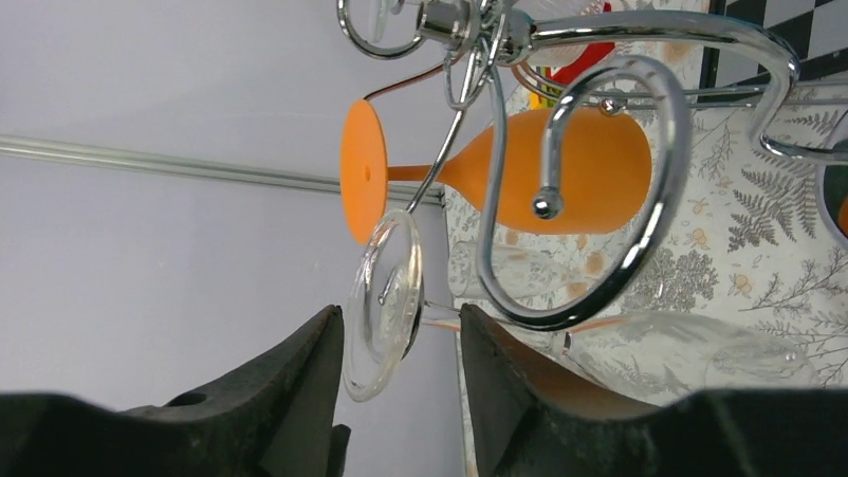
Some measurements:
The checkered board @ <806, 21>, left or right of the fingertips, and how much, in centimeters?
29.2 cm to the right.
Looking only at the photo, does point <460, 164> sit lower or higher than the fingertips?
Higher.
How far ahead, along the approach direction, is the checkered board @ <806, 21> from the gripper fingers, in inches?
10.3 in.
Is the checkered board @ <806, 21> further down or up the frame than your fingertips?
Up.
